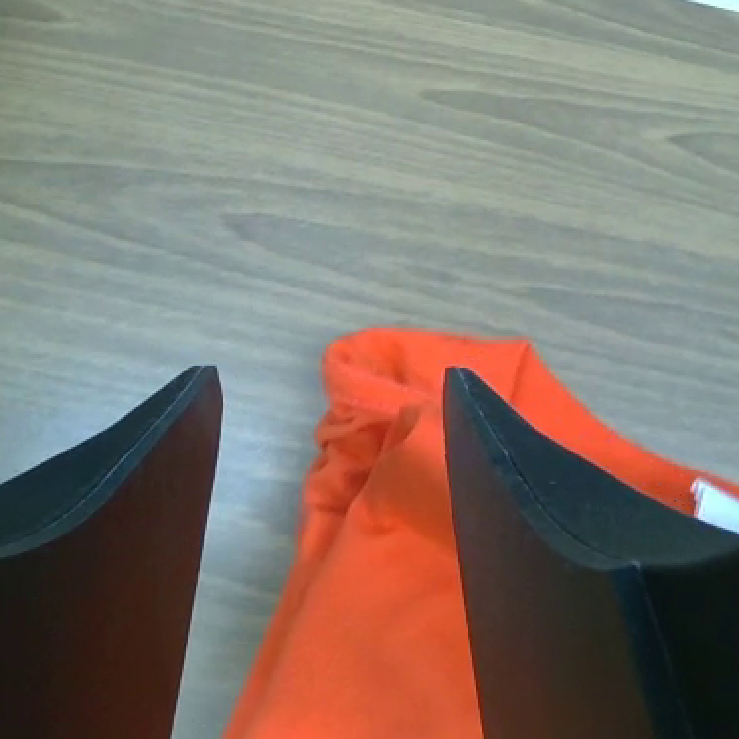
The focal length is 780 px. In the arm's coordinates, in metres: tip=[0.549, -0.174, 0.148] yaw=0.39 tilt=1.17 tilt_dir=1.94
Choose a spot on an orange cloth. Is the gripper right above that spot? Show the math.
Orange cloth: at (364, 660)
Going straight down, the gripper lands at: (324, 444)
Gap right in the picture ≈ 0.014 m
Gap up in the picture ≈ -0.066 m
Picture right, in the arm's axes = (cos(yaw), sin(yaw)) = (cos(0.39), sin(0.39)) = (0.925, 0.380)
Picture up, in the arm's axes = (-sin(yaw), cos(yaw)) = (-0.380, 0.925)
Move = gap right × picture right + gap up × picture up = 0.014 × (0.925, 0.380) + (-0.066) × (-0.380, 0.925) = (0.038, -0.056) m
Goal = tip + move = (0.549, -0.174) + (0.038, -0.056) = (0.587, -0.230) m
Distance to move = √(0.038² + (-0.056)²) = 0.068 m
Lined up (within 0.02 m)? 0.068 ≥ 0.02, so no
